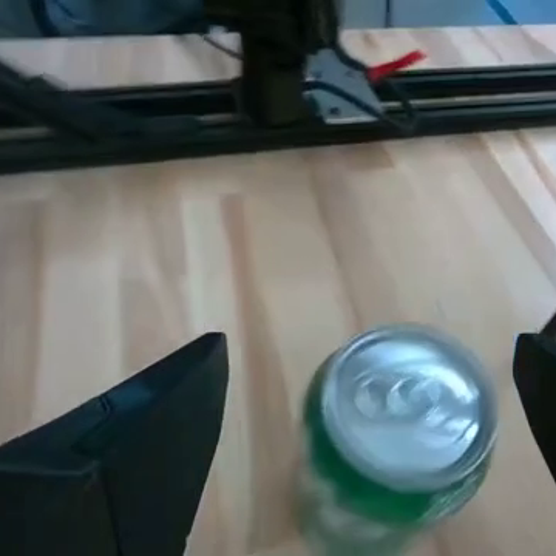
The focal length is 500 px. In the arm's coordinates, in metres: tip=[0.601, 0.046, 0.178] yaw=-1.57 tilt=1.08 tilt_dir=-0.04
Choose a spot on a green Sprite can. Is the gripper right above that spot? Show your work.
Green Sprite can: pixel (399, 419)
Going straight down, the gripper lands at: (361, 447)
Offset right in the image ≈ 0.012 m
Offset up in the image ≈ 0.009 m
Image right, in the arm's axes = (cos(yaw), sin(yaw)) = (cos(-1.57), sin(-1.57)) = (0.001, -1.000)
Image up, in the arm's axes = (-sin(yaw), cos(yaw)) = (1.000, 0.001)
Move = offset right * image right + offset up * image up = 0.012 * (0.001, -1.000) + 0.009 * (1.000, 0.001) = (0.009, -0.012) m
Goal = tip + move = (0.601, 0.046) + (0.009, -0.012) = (0.610, 0.034) m
Length of the move = sqrt(0.009^2 + (-0.012)^2) = 0.015 m
Lined up (within 0.02 m)? 0.015 < 0.02, so yes
